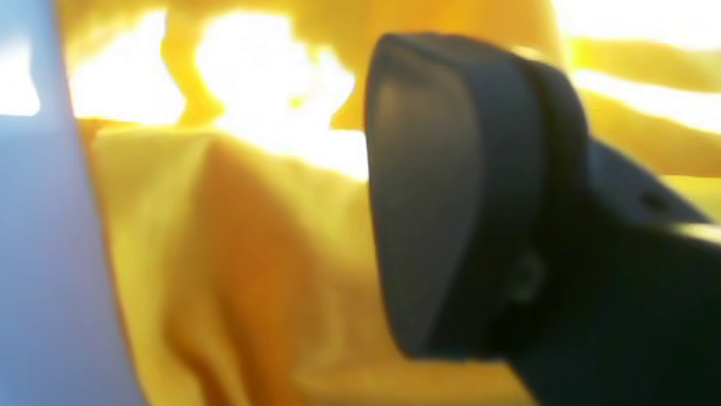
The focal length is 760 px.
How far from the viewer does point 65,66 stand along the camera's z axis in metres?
0.220

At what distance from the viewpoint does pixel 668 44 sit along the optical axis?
0.262 meters

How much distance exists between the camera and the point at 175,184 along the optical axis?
21.9 cm

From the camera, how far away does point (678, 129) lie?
263 millimetres

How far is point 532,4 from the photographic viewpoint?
0.241m

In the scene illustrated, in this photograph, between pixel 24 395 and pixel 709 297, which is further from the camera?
pixel 24 395

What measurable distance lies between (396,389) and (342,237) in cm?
4.5

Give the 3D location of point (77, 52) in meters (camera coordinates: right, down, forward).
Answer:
(-0.086, -0.046, 0.218)

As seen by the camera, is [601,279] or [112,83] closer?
[601,279]

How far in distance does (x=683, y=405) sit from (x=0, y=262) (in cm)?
19.5

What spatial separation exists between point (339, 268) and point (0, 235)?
102 millimetres

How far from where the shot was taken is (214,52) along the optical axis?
227mm

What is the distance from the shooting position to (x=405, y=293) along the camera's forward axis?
0.094 meters

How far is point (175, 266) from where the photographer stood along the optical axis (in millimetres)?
221

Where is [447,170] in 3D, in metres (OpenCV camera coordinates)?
(0.008, -0.004, 0.086)

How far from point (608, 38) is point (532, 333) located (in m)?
0.187

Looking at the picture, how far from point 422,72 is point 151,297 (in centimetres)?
14.9

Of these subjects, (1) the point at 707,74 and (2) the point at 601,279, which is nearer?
(2) the point at 601,279

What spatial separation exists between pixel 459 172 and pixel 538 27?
0.563 feet

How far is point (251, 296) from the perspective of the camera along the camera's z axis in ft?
0.738

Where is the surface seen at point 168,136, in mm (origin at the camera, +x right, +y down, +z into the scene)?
(-56, -19, 218)
